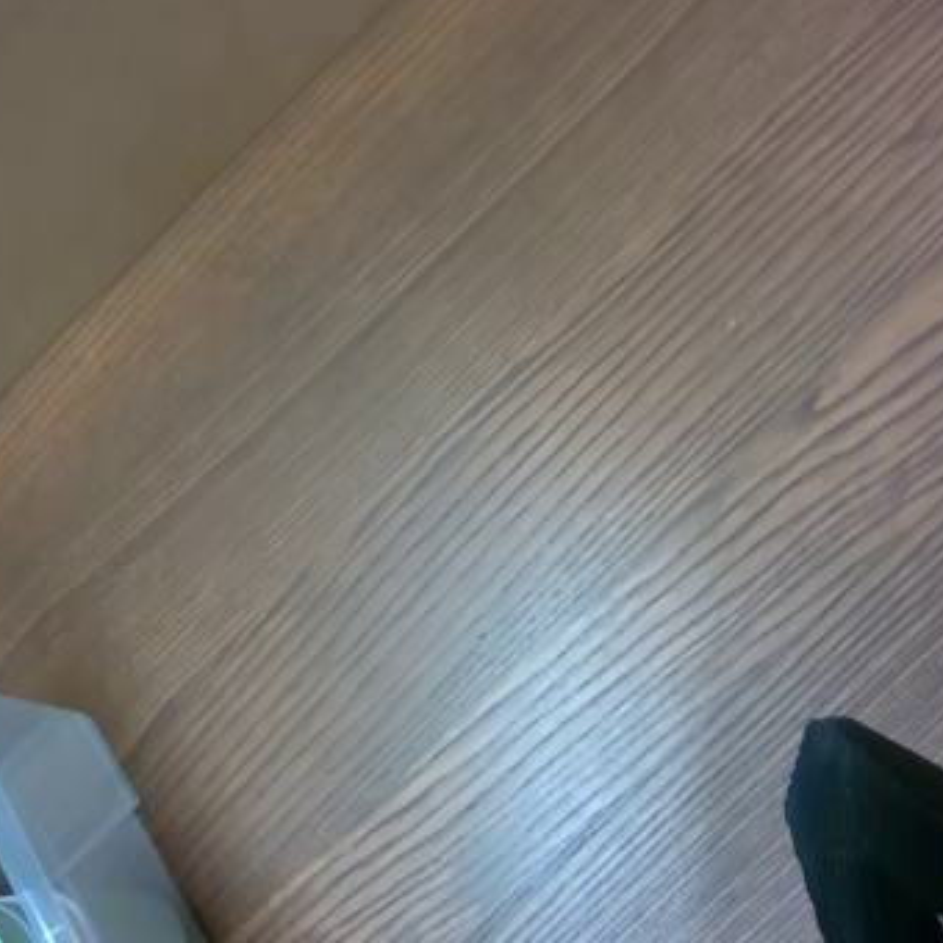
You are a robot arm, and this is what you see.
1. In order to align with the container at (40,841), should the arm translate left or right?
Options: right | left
left
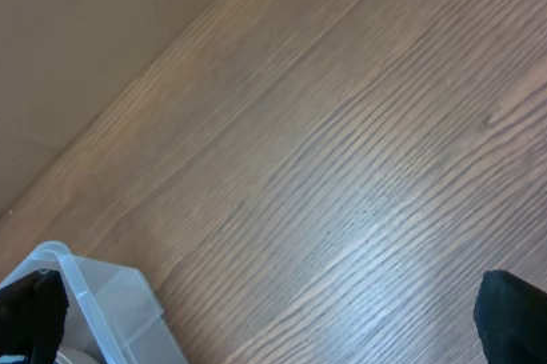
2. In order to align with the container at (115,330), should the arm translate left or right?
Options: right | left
left
